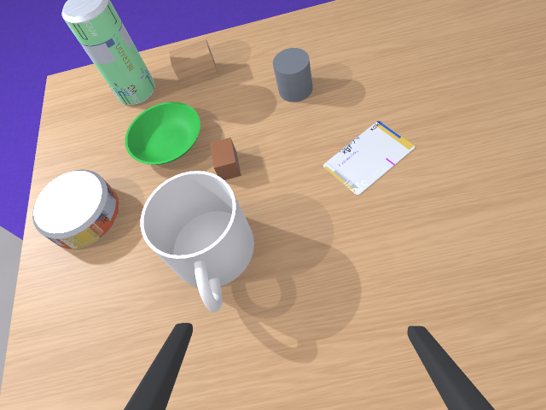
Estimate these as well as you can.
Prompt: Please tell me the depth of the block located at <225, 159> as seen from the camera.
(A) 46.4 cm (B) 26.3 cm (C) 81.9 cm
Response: (A)

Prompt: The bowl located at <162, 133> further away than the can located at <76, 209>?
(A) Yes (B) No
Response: (A)

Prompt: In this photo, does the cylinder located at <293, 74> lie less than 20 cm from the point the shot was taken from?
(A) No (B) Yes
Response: (A)

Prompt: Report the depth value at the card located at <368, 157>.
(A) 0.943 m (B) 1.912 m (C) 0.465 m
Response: (C)

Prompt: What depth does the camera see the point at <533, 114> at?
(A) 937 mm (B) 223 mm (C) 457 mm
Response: (C)

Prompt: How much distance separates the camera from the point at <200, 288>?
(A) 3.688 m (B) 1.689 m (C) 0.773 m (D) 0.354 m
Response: (D)

